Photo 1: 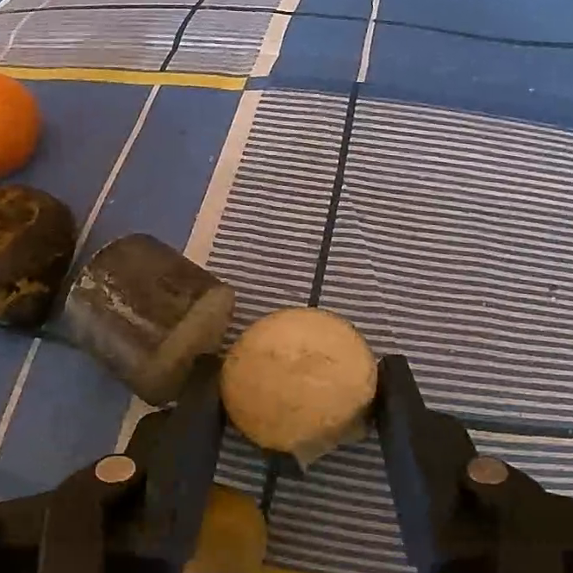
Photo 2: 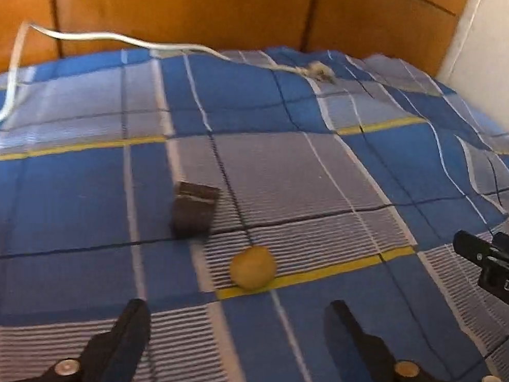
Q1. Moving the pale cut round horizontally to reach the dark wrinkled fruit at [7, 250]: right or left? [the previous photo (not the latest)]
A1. left

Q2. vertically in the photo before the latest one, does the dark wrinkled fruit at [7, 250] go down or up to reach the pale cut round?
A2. down

